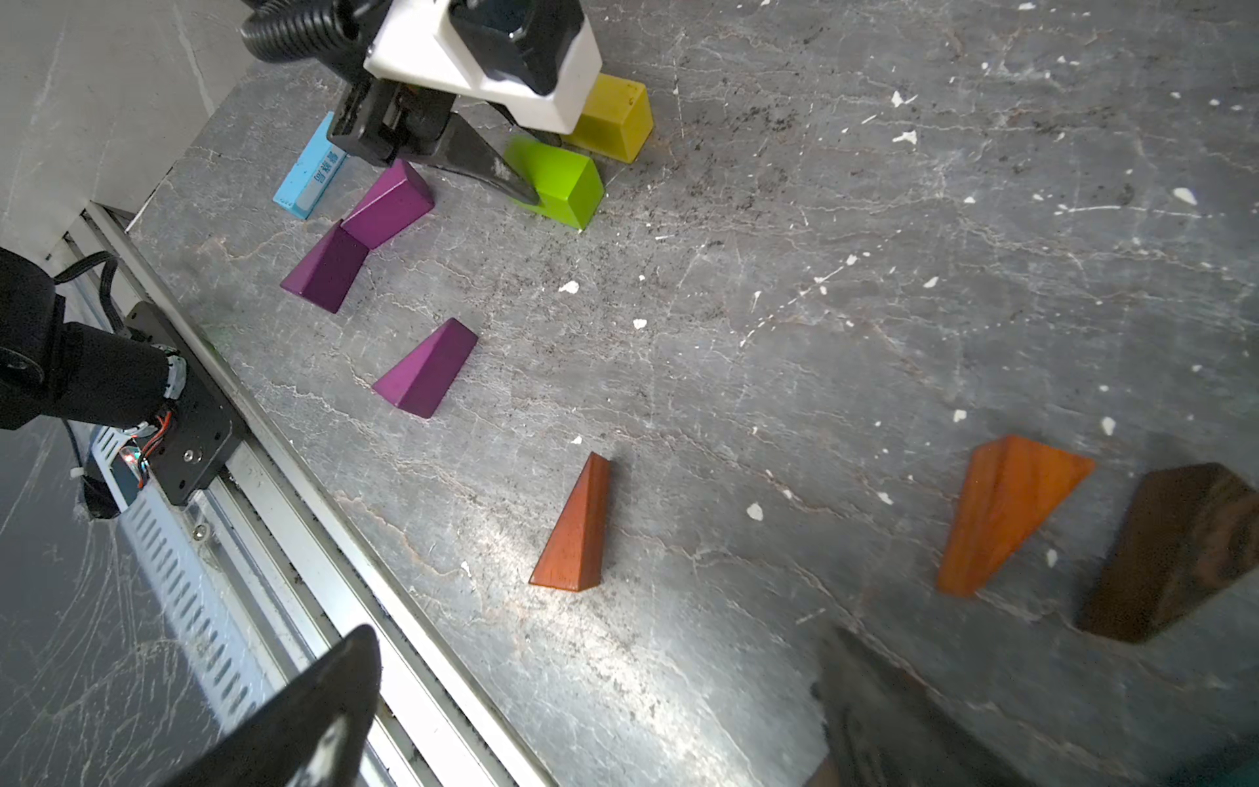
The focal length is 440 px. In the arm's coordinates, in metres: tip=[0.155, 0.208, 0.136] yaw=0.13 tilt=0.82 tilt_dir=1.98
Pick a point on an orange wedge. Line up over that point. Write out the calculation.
Orange wedge: at (1008, 511)
Where the gripper would land: (684, 595)
Error right in the picture ≈ 0.120 m
Error up in the picture ≈ 0.032 m
Picture right, in the arm's axes = (cos(yaw), sin(yaw)) = (cos(0.13), sin(0.13)) = (0.992, 0.130)
Picture up, in the arm's axes = (-sin(yaw), cos(yaw)) = (-0.130, 0.992)
Move = error right × picture right + error up × picture up = 0.120 × (0.992, 0.130) + 0.032 × (-0.130, 0.992) = (0.115, 0.047) m
Goal = tip + move = (0.155, 0.208) + (0.115, 0.047) = (0.270, 0.255) m
Length of the move = √(0.115² + 0.047²) = 0.124 m
Lined up before the move (within 0.02 m)? 0.124 ≥ 0.02, so no
